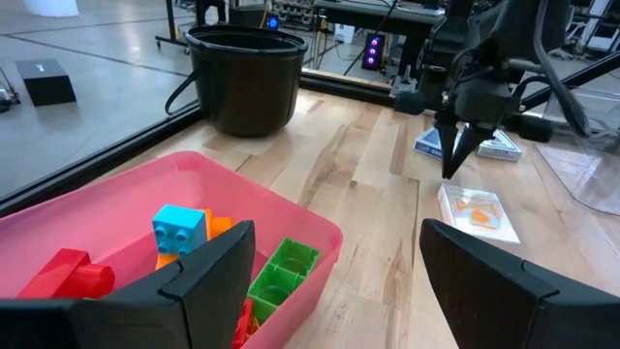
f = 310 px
(1) Does the spot at pixel column 243, row 261 fall at a range of less than 6 cm from the camera? True or false?
Solution: false
(2) What's the z-distance of the spot at pixel column 282, row 104 from the camera (cm)?
Solution: 46.4 cm
(3) I want to know how far the spot at pixel column 535, row 185 is from the camera. Answer in cm.
Solution: 45.1 cm
(4) Report the depth value at the spot at pixel column 34, row 215. Answer in cm.
Solution: 20.9 cm
(5) Say the depth of the spot at pixel column 431, row 79. Answer in cm.
Solution: 61.6 cm
